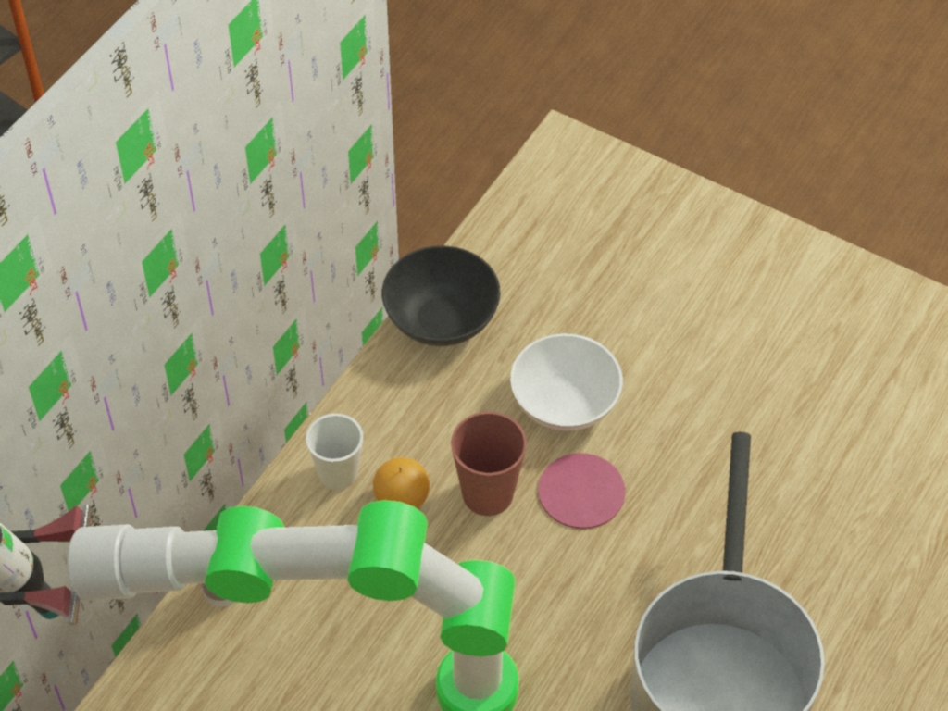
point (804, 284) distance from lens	2.51 metres
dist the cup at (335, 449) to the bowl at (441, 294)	0.27 metres
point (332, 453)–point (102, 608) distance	0.62 metres
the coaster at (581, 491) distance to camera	2.33 metres
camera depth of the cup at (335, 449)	2.34 metres
